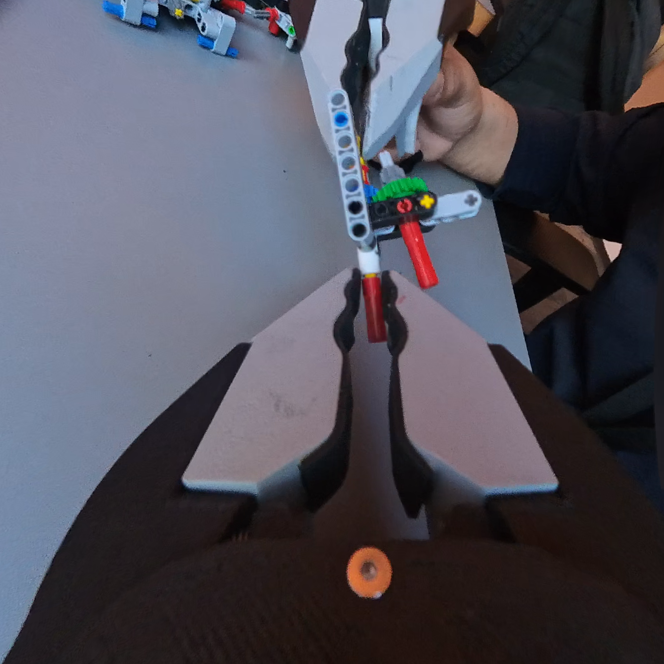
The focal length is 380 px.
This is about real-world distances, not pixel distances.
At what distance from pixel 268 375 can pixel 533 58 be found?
119.0 cm

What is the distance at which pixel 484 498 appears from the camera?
0.204 ft

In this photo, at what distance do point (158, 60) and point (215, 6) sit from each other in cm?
7.6

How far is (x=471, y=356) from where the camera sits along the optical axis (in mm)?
89

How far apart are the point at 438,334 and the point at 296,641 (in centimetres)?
6.8

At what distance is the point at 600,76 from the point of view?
83.0cm

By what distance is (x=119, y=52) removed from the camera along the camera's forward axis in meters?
0.199

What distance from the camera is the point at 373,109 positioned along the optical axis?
0.141 m

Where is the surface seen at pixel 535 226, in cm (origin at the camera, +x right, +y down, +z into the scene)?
(25.6, -13.3, 43.9)

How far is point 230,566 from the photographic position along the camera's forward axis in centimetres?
5.4

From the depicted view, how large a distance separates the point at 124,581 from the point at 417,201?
0.122 m

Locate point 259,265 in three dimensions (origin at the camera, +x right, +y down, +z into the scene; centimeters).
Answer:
(-3.3, -3.3, 18.6)

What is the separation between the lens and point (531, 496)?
0.062 metres

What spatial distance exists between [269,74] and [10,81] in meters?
0.149

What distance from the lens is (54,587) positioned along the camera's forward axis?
0.192 ft

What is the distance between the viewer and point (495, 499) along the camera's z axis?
0.062 meters

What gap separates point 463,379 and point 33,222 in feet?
0.512

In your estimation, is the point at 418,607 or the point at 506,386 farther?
the point at 506,386

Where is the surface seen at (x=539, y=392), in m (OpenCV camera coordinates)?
(0.045, 0.013, 0.078)
